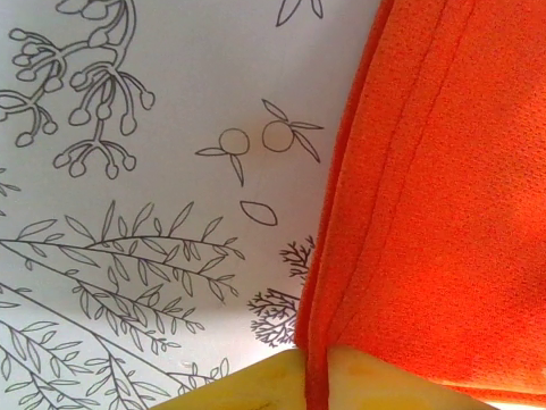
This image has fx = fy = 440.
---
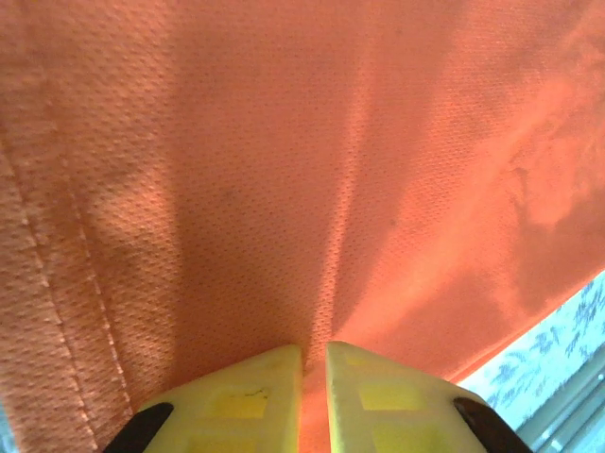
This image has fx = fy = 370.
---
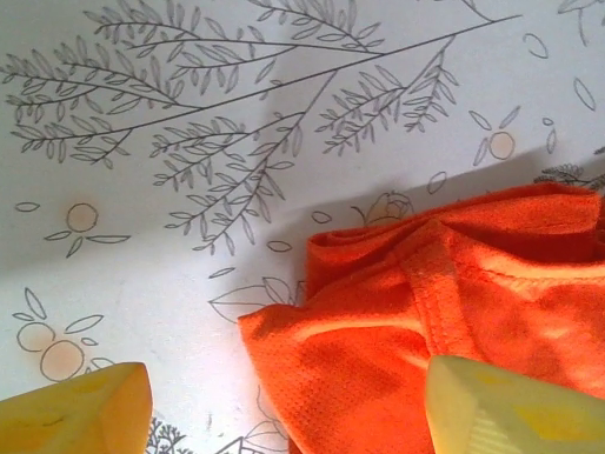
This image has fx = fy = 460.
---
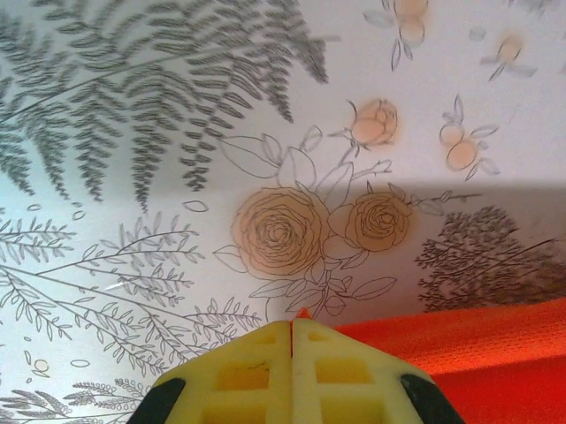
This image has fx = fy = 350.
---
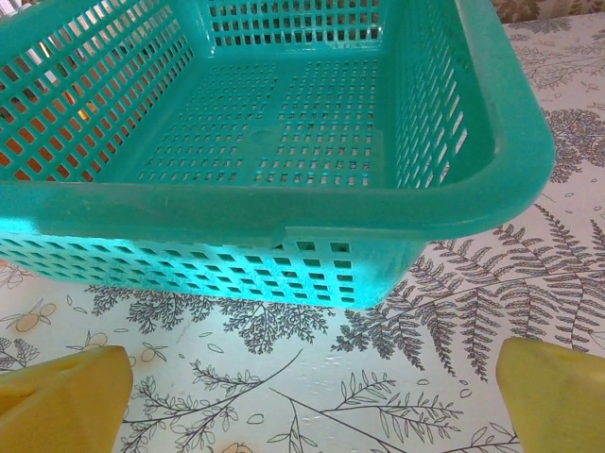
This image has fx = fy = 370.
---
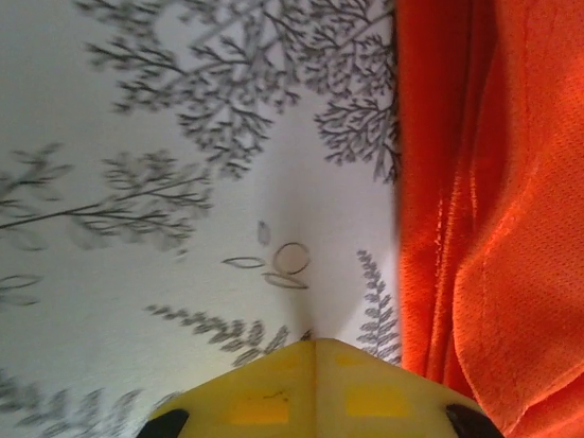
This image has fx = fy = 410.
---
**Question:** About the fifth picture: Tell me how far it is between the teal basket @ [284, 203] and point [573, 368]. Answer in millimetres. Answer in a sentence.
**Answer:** The direct distance between the teal basket @ [284, 203] and point [573, 368] works out to 68 millimetres.

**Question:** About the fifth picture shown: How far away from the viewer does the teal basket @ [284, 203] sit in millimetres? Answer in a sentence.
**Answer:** In camera coordinates, the teal basket @ [284, 203] has a depth of 85 millimetres.

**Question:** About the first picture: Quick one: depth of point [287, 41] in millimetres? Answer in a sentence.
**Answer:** The camera sees point [287, 41] at a depth of 87 millimetres.

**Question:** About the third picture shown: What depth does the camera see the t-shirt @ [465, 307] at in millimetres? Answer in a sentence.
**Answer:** Along the camera's viewing axis, the t-shirt @ [465, 307] is 140 millimetres out.

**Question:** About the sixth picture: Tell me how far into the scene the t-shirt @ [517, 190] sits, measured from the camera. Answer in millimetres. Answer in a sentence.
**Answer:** The distance between the lens and the t-shirt @ [517, 190] is 87 millimetres.

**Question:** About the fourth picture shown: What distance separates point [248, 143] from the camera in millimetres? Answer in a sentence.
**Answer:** As far as I can tell, point [248, 143] is 133 millimetres from the camera.

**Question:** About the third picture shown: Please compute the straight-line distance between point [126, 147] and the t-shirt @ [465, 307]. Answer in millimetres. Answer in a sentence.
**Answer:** The distance from point [126, 147] to the t-shirt @ [465, 307] is 109 millimetres.

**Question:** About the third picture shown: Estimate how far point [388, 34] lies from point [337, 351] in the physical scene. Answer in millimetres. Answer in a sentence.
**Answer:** The distance of point [337, 351] from point [388, 34] is about 96 millimetres.

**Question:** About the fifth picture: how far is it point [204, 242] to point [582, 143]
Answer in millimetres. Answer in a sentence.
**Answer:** In the real scene, point [204, 242] and point [582, 143] are separated by 269 millimetres, point to point.

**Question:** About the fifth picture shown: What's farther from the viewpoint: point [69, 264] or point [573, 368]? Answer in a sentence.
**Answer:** Of point [69, 264] and point [573, 368], the one sitting further away is point [69, 264].

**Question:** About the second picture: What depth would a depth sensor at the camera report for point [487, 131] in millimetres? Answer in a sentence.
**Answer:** Looking through the camera, point [487, 131] is about 112 millimetres away.

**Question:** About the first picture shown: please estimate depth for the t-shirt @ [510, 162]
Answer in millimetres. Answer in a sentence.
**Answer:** The camera is separated from the t-shirt @ [510, 162] by 93 millimetres.

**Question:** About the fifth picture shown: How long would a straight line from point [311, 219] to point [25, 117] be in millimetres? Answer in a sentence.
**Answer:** From point [311, 219] to point [25, 117] it is 214 millimetres.

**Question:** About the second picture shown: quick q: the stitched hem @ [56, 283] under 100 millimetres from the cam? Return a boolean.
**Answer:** True

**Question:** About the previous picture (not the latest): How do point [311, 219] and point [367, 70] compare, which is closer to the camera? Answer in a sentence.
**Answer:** In the depth comparison of point [311, 219] and point [367, 70], the closer one is point [311, 219].

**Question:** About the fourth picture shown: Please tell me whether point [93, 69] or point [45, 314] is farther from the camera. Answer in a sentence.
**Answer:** Comparing point [93, 69] with point [45, 314], the object at greater depth is point [45, 314].

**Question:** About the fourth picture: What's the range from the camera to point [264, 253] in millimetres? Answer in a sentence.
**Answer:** The camera is separated from point [264, 253] by 145 millimetres.

